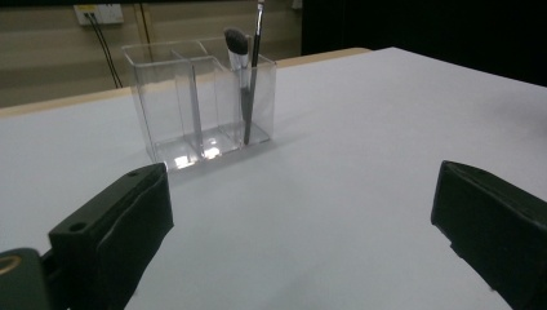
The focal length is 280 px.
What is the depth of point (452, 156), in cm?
30.4
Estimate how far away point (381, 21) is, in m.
1.270
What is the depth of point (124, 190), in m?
0.071
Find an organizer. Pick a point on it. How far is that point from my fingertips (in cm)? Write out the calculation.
Where the fingertips would meet: at (297, 173), depth ~ 11.4 cm
Organizer: at (188, 98), depth ~ 23.5 cm
Forward = object depth - fingertip depth = 23.5 - 11.4 = 12.1 cm
Right of the fingertips ~ -8.1 cm
Down from the fingertips ~ -5.5 cm
Straight-line distance = sqrt(forward**2 + right**2 + down**2) = sqrt(12.1**2 + (-8.1)**2 + (-5.5)**2) = 15.6 cm
